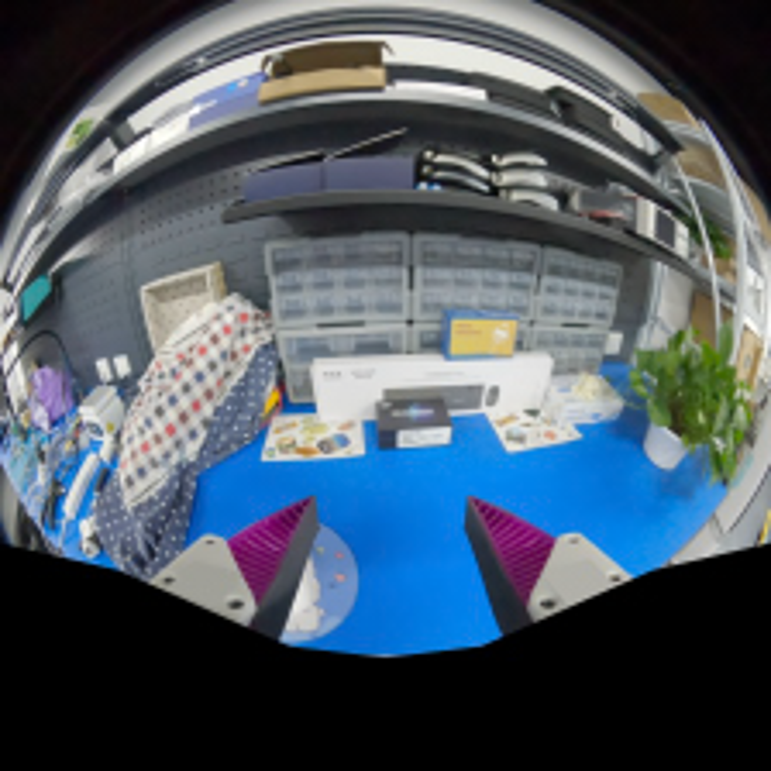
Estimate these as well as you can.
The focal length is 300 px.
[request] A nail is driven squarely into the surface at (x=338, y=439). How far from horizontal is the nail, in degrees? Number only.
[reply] 89
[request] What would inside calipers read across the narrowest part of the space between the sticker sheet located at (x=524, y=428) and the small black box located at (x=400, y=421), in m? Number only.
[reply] 0.120
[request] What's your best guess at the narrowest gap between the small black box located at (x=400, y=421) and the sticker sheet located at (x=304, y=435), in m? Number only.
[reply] 0.034
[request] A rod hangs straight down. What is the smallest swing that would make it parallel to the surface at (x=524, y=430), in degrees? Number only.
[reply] 89
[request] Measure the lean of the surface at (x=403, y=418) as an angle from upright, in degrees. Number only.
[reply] 86
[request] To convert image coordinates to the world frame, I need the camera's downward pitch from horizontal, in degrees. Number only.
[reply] 32
